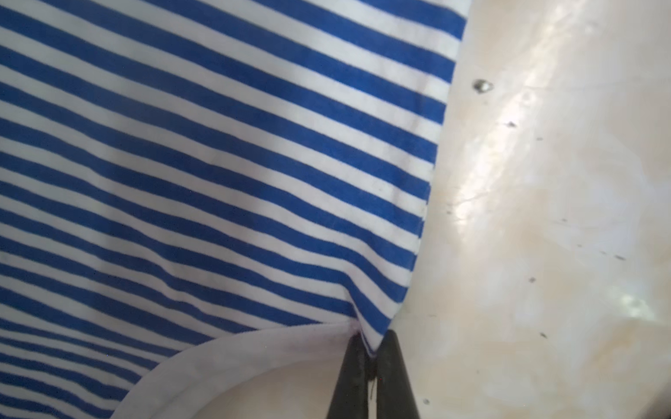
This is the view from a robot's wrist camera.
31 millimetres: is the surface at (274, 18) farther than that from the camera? Yep.
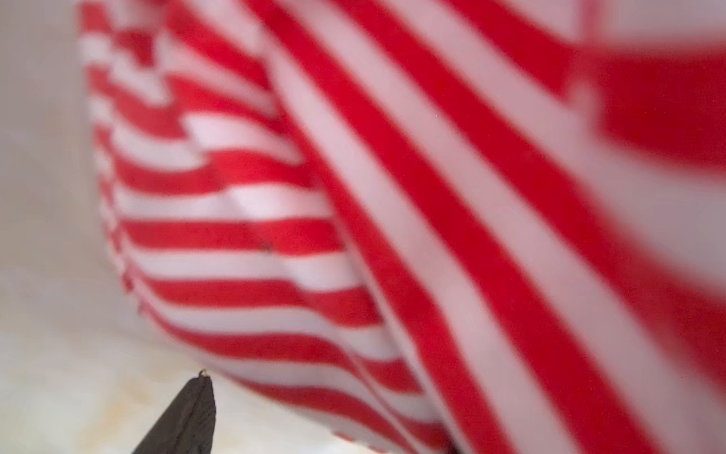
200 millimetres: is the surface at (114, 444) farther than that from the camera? Nope.
